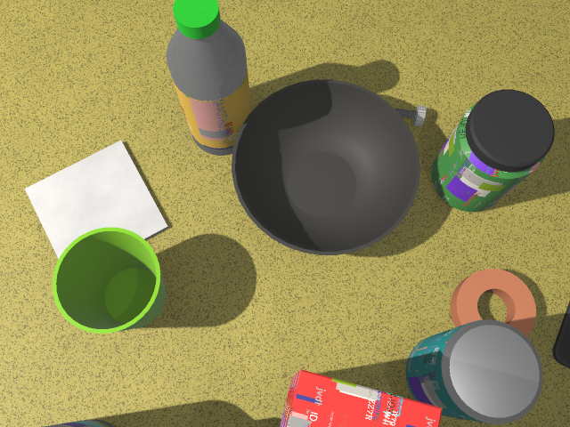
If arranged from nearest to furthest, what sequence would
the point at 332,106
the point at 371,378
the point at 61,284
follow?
1. the point at 61,284
2. the point at 371,378
3. the point at 332,106

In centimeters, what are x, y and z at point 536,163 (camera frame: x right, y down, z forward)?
(18.8, -3.8, 43.8)

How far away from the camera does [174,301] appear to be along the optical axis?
510 mm

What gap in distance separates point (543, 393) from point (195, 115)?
1.216 ft

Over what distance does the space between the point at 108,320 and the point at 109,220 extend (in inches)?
3.70

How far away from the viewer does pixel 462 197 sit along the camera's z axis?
504mm

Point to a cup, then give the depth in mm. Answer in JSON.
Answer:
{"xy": [109, 282], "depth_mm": 510}

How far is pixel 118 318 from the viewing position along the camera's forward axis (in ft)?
1.645

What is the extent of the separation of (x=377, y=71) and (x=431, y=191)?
13.3 centimetres

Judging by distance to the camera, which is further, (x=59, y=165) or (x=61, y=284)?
(x=59, y=165)

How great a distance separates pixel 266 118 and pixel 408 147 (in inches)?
4.97

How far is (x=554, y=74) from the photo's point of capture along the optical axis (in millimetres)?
577

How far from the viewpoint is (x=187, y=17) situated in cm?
38.1

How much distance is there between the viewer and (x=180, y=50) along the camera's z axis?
411mm

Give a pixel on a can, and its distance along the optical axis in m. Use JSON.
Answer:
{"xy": [476, 372], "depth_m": 0.377}

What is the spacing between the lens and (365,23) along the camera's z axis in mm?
592

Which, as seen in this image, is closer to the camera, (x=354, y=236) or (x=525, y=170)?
(x=525, y=170)

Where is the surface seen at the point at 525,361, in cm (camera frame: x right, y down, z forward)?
(15.6, 9.6, 37.9)

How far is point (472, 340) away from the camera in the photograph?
1.256 feet
